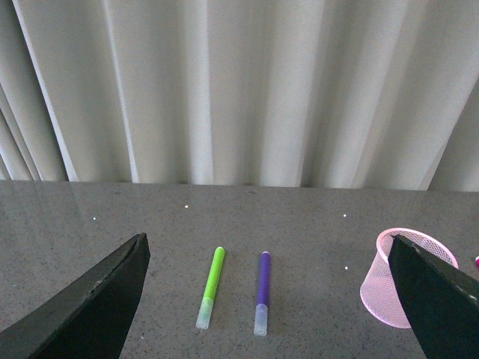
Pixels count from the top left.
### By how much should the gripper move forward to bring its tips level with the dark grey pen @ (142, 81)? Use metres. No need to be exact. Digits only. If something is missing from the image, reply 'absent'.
absent

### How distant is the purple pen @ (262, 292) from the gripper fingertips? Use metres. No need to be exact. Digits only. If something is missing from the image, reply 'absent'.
0.33

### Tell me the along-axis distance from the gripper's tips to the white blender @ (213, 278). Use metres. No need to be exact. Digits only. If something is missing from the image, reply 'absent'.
absent

